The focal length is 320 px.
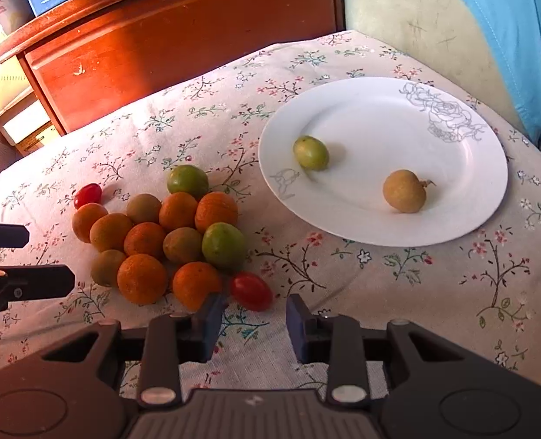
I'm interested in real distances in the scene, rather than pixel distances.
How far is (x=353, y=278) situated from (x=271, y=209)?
7.9 cm

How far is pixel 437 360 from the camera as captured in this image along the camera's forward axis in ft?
0.230

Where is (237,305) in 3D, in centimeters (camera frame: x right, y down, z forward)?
(-2.0, 5.2, 18.9)

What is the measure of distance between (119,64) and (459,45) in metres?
0.402

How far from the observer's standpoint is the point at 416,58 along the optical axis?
0.333 metres

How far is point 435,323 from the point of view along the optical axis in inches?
6.33

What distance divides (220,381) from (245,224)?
0.359 ft

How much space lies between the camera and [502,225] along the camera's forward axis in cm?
18.6

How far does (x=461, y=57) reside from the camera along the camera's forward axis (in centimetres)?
26.5

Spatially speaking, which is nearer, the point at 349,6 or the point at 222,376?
the point at 222,376

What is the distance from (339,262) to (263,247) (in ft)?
0.166

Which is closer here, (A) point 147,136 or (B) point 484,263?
(B) point 484,263

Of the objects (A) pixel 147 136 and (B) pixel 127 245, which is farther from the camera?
(A) pixel 147 136

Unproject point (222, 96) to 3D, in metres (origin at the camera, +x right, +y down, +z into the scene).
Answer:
(-0.054, -0.142, 0.352)

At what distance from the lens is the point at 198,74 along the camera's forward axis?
1.337 ft

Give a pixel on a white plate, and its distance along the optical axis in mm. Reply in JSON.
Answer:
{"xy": [452, 202], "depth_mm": 198}

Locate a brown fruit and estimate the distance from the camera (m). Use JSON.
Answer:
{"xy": [404, 190], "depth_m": 0.189}

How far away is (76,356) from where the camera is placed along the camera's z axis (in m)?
0.069

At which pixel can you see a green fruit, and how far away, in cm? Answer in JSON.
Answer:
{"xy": [311, 152], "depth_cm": 23.0}

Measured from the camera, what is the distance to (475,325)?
154 millimetres

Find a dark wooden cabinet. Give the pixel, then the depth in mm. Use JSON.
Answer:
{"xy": [188, 28], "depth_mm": 353}
